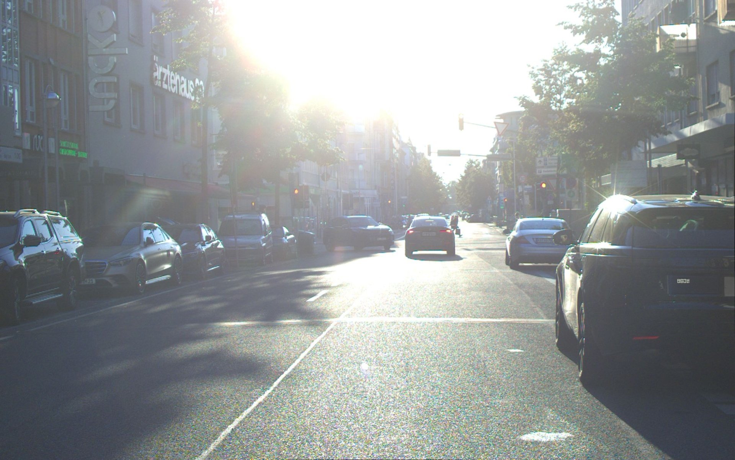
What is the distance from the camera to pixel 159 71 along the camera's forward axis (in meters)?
47.1

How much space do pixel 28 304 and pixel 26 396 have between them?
879 cm

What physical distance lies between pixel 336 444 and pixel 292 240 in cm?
3967

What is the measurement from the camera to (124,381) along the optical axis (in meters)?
12.3

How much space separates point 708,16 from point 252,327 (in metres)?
34.2

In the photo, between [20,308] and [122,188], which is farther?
[122,188]

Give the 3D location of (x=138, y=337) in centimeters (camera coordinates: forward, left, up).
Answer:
(1668, 289, -141)

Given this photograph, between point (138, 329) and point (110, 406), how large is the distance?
7.51 m

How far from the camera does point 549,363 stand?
43.1 ft

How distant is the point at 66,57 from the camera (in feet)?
119

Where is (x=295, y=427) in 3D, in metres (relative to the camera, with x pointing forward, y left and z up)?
(9.18, 0.49, -1.41)

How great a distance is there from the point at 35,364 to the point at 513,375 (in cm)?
534

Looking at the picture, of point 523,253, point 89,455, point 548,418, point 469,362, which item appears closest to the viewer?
point 89,455

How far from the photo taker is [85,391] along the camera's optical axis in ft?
38.3

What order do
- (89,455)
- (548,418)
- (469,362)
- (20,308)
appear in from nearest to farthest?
(89,455) → (548,418) → (469,362) → (20,308)

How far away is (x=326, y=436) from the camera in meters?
8.95

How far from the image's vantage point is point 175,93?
4961 centimetres

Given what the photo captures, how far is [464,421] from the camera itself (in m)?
9.63

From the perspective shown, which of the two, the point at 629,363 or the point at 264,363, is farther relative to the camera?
the point at 264,363

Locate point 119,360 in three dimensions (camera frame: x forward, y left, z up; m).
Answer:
(14.05, 2.63, -1.44)

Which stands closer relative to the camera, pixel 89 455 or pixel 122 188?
pixel 89 455

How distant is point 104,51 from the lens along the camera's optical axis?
39.0 metres

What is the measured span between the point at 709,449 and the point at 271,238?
34411 mm
